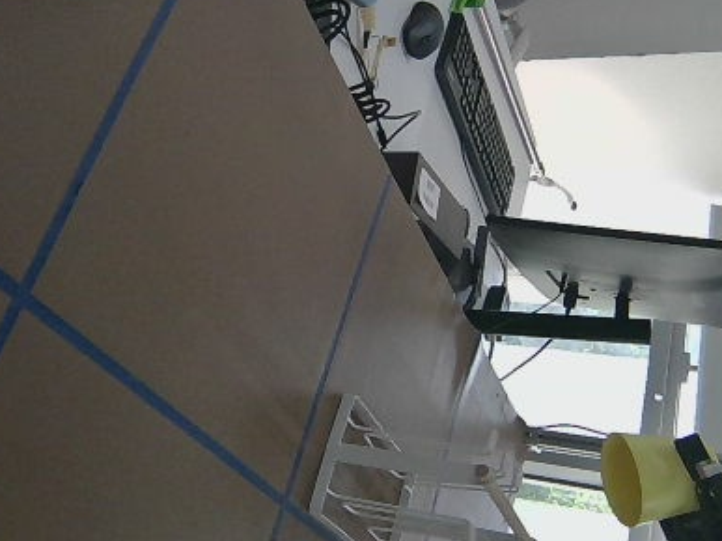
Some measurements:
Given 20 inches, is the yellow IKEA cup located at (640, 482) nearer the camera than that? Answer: Nope
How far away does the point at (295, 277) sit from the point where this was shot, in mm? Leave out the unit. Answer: 827
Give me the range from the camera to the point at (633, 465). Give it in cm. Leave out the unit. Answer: 80.2
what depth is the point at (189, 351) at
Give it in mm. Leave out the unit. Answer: 682
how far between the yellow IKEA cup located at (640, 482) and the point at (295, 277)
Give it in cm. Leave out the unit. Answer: 36.4
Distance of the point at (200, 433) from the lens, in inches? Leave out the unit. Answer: 27.7
